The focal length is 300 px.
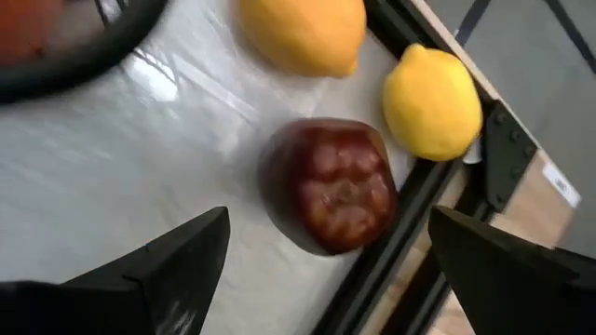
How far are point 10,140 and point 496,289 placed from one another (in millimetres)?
192

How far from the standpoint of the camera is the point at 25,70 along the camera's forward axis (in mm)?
119

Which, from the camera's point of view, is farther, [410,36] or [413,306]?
[413,306]

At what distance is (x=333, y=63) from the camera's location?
15.0 centimetres

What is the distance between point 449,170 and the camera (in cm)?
20.7

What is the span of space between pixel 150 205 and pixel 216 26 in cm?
10.0

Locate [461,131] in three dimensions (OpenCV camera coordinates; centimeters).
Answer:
(9.2, -2.1, 17.2)

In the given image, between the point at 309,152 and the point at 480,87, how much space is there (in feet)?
0.54

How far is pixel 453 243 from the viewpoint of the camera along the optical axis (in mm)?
91

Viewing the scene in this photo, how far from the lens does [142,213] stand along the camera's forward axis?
155 millimetres

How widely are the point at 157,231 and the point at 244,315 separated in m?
0.07

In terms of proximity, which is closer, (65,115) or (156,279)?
(156,279)

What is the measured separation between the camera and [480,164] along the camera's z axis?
21.7 cm

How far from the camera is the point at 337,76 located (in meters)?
0.16

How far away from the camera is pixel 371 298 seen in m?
0.20

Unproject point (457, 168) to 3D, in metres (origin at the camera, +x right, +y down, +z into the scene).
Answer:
(0.109, 0.000, 0.209)

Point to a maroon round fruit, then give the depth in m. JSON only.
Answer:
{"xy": [331, 195], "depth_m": 0.114}
